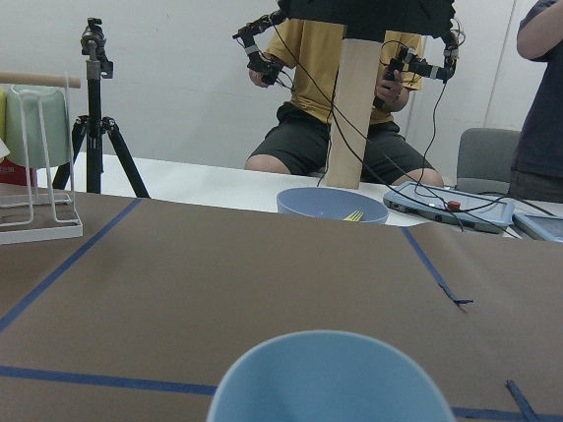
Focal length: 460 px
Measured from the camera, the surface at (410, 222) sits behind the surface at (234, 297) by 61.2 cm.
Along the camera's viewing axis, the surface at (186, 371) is 33.1 cm out.
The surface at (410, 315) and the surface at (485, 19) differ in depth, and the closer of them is the surface at (410, 315).
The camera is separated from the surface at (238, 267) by 50.1 cm.
